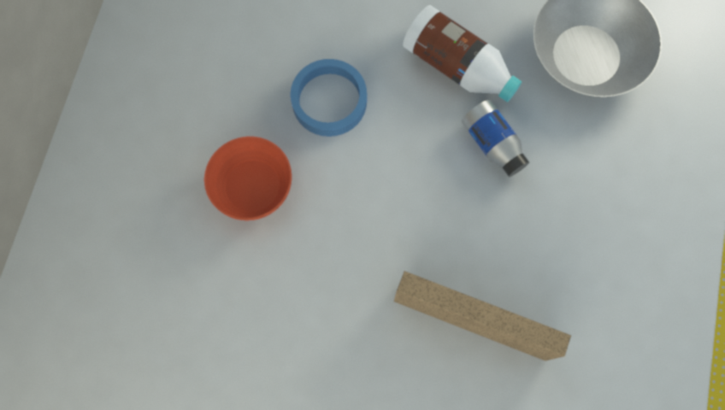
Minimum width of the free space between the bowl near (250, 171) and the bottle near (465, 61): 20.4 centimetres
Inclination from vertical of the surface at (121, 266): 90 degrees
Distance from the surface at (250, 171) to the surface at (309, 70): 14.5 centimetres
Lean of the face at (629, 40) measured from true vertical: 44 degrees
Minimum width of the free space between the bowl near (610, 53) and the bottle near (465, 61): 3.1 centimetres
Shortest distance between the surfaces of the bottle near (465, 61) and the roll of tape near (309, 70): 6.5 centimetres
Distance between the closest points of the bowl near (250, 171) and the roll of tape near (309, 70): 4.9 centimetres
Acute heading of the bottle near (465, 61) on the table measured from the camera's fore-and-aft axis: 51 degrees
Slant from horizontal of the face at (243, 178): 0 degrees
